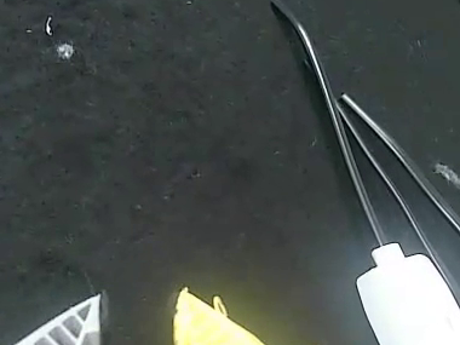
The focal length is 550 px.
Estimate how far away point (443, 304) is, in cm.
20.7
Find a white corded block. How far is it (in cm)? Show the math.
Location: (412, 310)
Opposite edges: (375, 333), (453, 297)
Span in pixels = √((453 - 375)² + (333 - 297)²) = 86 px
Real span ≈ 3.3 cm
Depth = focal length · real span / span in pixels = 550 · 3.3 / 86 = 21.1 cm
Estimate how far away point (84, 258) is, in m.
0.186
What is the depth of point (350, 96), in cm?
25.4
